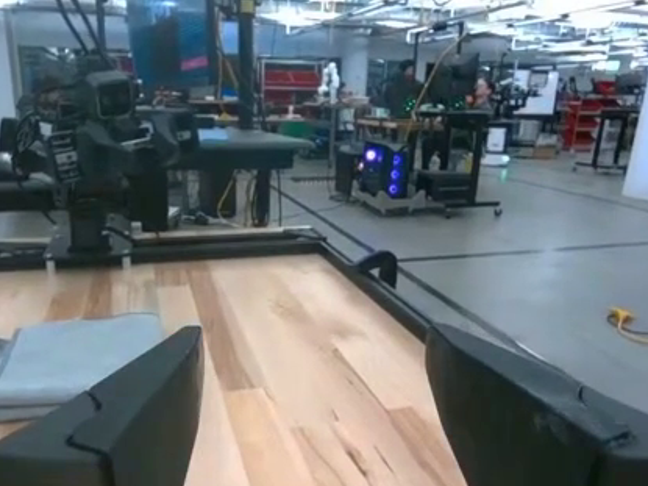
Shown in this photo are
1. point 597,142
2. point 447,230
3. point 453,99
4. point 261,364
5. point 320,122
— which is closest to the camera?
point 261,364

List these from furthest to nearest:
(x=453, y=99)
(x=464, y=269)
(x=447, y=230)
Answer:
(x=453, y=99)
(x=447, y=230)
(x=464, y=269)

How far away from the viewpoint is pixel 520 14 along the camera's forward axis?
18.660ft

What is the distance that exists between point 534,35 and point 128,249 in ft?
19.956

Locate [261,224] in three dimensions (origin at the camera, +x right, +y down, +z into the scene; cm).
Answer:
(-20.7, -6.1, 165.5)

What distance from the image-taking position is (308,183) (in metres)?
6.057

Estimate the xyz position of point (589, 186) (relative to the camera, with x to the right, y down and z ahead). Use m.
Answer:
(2.928, -0.621, 6.001)

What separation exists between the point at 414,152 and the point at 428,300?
2248mm

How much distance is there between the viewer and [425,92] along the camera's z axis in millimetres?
4887

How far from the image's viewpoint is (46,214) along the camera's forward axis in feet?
3.225

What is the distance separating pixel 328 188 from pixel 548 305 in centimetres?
325.1

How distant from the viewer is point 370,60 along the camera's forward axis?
558.8 centimetres

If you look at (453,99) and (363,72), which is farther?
(363,72)

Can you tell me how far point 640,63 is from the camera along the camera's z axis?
19.718 feet

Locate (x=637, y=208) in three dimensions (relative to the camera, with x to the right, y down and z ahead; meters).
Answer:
(3.140, -0.342, 5.480)

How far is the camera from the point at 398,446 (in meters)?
0.389

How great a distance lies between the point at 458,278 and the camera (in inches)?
133.45

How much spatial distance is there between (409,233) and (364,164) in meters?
1.091

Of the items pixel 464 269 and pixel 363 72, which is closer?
pixel 464 269

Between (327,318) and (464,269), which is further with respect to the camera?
(464,269)

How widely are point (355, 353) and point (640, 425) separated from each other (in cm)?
46.7

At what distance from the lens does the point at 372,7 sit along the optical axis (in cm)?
545.2

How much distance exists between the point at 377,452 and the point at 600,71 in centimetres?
666.7
